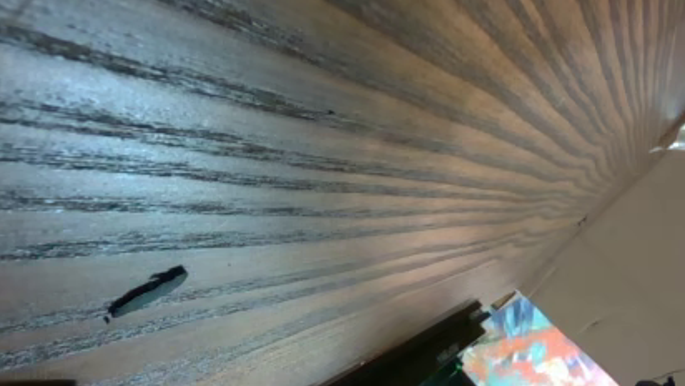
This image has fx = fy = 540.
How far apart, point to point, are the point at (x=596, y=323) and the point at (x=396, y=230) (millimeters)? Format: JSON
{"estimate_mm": 710}
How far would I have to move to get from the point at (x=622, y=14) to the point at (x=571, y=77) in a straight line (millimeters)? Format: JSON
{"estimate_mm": 21}
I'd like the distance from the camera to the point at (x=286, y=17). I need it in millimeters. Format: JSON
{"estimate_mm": 62}
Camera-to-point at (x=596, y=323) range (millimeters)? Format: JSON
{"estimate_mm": 748}
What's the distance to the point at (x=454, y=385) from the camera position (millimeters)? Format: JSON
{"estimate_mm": 391}
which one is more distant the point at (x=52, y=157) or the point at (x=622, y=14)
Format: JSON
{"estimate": "point at (x=622, y=14)"}
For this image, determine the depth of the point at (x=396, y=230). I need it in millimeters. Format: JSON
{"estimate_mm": 154}
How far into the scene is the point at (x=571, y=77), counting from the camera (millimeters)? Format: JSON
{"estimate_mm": 157}
